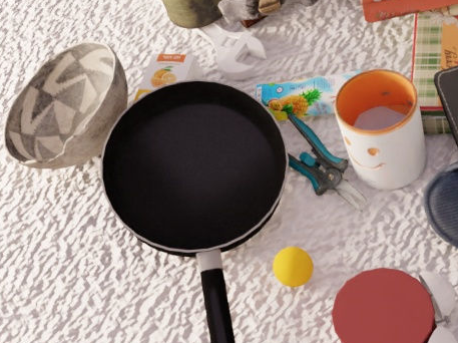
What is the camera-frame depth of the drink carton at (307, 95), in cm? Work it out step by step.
Opposite edges: (256, 87), (359, 73)
True span across the line of sight ≈ 11.9 cm
Span in pixels = √((359 − 256)² + (87 − 73)²) = 104 px
Focal length ≈ 920 px
Depth = focal length × true span / span in pixels = 920 × 11.9 / 104 = 105.3 cm
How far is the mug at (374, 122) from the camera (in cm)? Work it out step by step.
Opposite edges: (380, 69), (380, 190)
True span across the line of sight ≈ 12.5 cm
Span in pixels = 190 − 69 = 121 px
Depth = focal length × true span / span in pixels = 920 × 12.5 / 121 = 95.0 cm
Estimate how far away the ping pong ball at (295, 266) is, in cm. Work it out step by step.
Opposite edges: (272, 266), (313, 266)
True span across the line of sight ≈ 4.1 cm
Span in pixels = 313 − 272 = 41 px
Depth = focal length × true span / span in pixels = 920 × 4.1 / 41 = 92.0 cm
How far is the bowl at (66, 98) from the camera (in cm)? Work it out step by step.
Opposite edges: (67, 48), (67, 167)
True span across the line of sight ≈ 14.4 cm
Span in pixels = 167 − 48 = 119 px
Depth = focal length × true span / span in pixels = 920 × 14.4 / 119 = 111.3 cm
